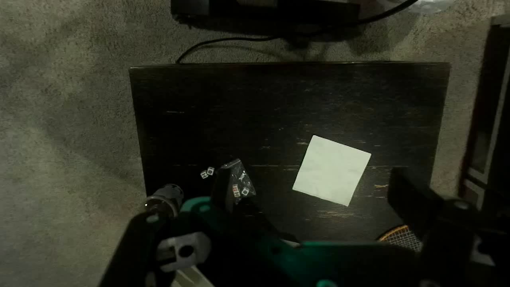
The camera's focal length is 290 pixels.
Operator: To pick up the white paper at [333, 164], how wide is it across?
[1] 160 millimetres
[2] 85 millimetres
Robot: 1
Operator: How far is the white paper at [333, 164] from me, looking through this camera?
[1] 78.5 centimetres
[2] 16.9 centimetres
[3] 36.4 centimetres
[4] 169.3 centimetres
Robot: 1
